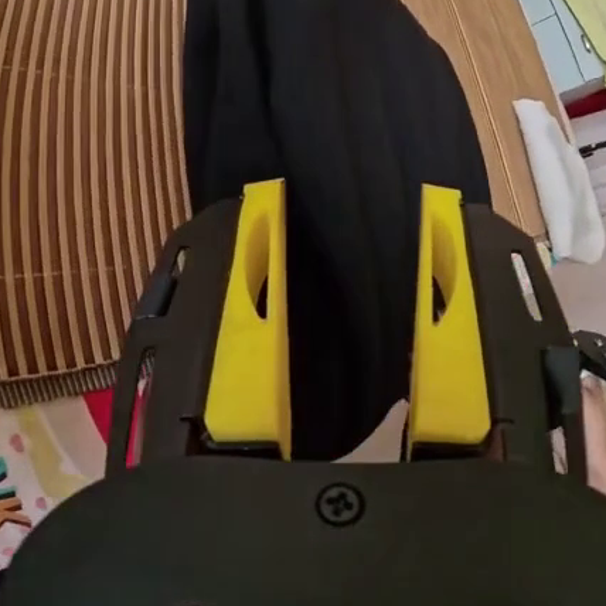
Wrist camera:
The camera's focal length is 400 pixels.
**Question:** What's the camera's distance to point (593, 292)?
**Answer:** 2.292 m

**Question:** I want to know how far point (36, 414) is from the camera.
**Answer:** 0.176 m

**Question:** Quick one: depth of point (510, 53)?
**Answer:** 0.817 m

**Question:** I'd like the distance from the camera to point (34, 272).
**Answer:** 0.178 m

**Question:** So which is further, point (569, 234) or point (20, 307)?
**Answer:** point (569, 234)

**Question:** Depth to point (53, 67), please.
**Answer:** 0.179 m

